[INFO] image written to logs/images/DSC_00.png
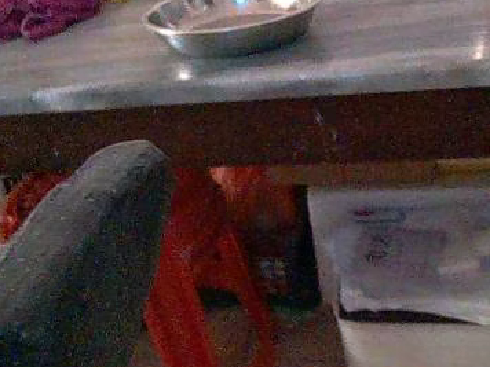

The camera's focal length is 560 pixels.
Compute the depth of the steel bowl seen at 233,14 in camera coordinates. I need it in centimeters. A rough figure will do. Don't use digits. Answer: Fifty-one centimetres.
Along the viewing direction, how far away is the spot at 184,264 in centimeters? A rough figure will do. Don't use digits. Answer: Seventy-three centimetres.
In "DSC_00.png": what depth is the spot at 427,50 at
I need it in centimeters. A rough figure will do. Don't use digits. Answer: Thirty-nine centimetres.
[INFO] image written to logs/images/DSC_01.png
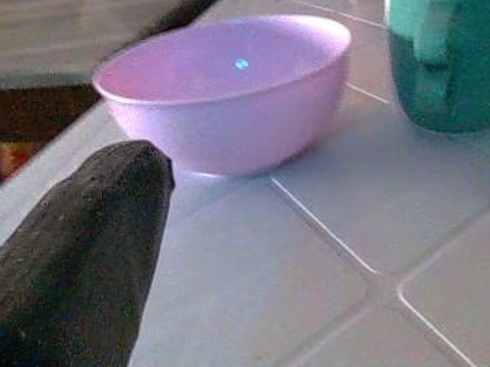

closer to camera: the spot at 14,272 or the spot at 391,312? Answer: The spot at 14,272.
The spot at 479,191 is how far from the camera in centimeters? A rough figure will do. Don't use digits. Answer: Twenty-six centimetres.
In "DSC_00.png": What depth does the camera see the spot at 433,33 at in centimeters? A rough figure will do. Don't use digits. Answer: Forty-one centimetres.
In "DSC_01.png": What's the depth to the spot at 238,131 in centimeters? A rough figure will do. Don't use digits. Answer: Twenty-six centimetres.
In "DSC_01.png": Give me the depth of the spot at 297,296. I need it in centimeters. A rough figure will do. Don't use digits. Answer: Twenty-three centimetres.
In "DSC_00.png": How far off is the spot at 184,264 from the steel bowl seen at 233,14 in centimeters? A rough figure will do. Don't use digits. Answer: Thirty-five centimetres.
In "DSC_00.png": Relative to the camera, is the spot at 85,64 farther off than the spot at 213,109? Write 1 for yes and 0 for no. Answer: 1
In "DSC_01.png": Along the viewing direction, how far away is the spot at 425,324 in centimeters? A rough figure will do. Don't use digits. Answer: Twenty centimetres.
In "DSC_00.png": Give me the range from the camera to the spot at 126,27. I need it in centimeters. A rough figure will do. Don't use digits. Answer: Fifty-six centimetres.
